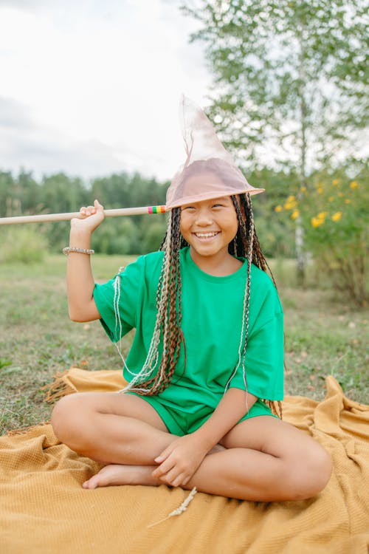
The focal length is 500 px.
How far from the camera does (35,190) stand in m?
18.8

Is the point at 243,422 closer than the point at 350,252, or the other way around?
the point at 243,422

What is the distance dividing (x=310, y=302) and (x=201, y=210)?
4515mm

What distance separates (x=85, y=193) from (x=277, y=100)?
14.2 meters

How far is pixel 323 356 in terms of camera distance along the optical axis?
3.77m

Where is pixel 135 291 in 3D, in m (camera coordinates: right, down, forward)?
(-0.20, 0.06, 2.06)

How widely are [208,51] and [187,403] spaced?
6.04 m

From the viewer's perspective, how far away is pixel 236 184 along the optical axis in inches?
77.3

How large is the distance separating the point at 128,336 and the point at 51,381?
1209 mm

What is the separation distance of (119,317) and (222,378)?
0.48 m

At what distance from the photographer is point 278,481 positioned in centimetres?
171

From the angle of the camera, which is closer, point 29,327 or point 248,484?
point 248,484

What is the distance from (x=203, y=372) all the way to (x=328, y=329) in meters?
2.92

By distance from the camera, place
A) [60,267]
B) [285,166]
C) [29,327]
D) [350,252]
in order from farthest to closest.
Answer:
[60,267] → [285,166] → [350,252] → [29,327]

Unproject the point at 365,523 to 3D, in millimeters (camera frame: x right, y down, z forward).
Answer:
(614, 835, 1700)

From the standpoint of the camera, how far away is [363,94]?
5.30 m

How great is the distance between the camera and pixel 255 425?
1.90m

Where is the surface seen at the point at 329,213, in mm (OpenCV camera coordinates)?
(1636, -720, 5656)

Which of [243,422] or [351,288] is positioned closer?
[243,422]

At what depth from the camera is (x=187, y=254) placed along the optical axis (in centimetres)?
215

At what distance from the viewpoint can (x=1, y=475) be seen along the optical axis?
1.88 metres

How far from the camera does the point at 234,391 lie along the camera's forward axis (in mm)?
1912

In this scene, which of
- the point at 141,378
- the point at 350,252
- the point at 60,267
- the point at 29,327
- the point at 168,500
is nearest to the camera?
the point at 168,500
